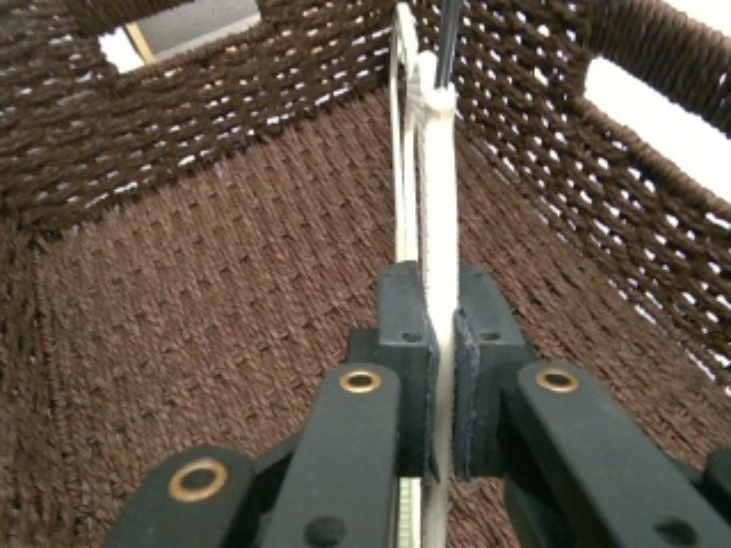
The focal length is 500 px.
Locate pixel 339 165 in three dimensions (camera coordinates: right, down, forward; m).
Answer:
(-0.015, -0.064, 0.293)

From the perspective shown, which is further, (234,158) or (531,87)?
(234,158)

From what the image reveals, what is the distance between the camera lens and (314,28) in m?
0.281

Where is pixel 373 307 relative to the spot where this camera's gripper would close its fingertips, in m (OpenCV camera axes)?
(-0.009, 0.009, 0.131)

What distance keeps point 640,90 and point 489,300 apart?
0.292m

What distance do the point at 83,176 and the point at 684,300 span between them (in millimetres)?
302

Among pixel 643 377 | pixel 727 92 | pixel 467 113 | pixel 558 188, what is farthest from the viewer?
pixel 467 113

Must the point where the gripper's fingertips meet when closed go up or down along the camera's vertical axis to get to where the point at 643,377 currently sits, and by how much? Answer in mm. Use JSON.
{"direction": "down", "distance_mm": 38}

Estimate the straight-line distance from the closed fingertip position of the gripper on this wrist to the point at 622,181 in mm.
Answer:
140

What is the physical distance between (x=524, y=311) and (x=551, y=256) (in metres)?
0.036

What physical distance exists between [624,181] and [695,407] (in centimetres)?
9.9

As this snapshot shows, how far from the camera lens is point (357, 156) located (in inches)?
11.62

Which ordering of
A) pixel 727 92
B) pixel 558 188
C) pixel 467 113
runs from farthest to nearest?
pixel 467 113 > pixel 558 188 > pixel 727 92

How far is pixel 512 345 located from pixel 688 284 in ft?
0.527

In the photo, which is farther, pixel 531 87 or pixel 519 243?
pixel 519 243

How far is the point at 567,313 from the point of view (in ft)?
0.757

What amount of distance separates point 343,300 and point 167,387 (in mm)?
91

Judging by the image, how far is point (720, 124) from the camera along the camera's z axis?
0.510 ft

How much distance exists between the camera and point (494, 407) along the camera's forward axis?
0.080 metres

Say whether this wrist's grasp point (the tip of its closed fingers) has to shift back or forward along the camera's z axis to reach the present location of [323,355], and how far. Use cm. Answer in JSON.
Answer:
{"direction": "forward", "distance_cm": 11.9}

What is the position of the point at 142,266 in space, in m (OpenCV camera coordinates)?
(-0.120, -0.004, 0.270)

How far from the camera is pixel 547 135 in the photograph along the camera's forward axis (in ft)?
0.769

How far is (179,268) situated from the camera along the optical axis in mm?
267

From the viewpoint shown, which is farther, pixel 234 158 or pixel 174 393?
pixel 234 158

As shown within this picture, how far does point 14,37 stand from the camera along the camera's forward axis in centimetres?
21.6

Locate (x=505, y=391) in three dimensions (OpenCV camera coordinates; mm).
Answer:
(22, 19, 78)

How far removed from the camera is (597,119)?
0.203 meters
